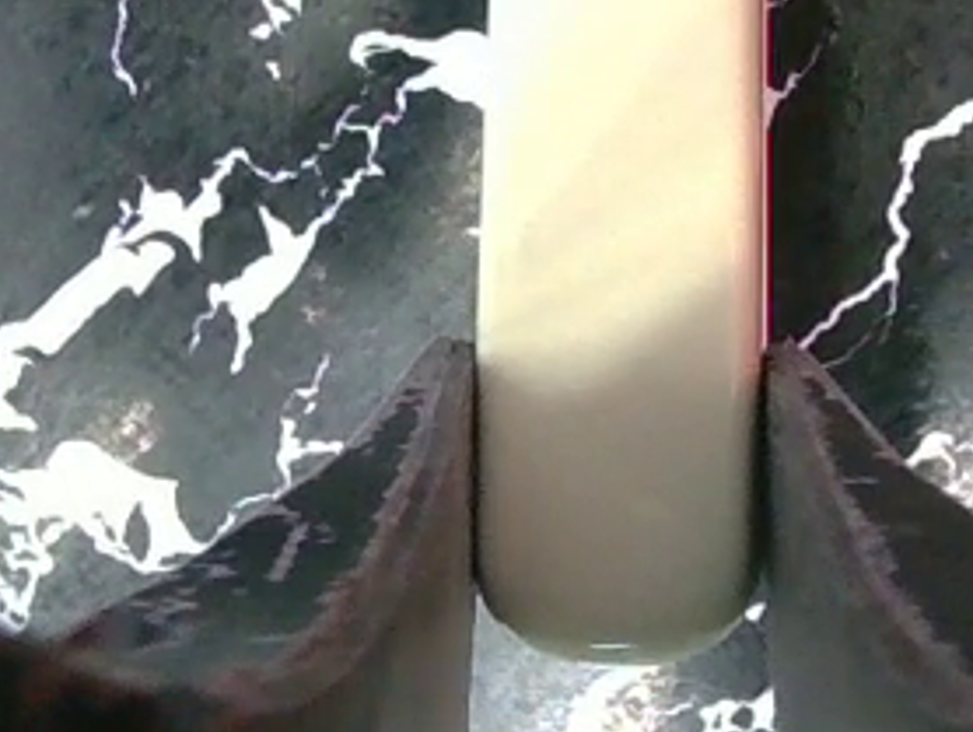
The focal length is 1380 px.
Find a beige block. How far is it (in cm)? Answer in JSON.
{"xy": [628, 50], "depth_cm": 13.5}
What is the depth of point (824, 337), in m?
0.18
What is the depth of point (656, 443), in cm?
12.9
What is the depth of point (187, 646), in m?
0.07
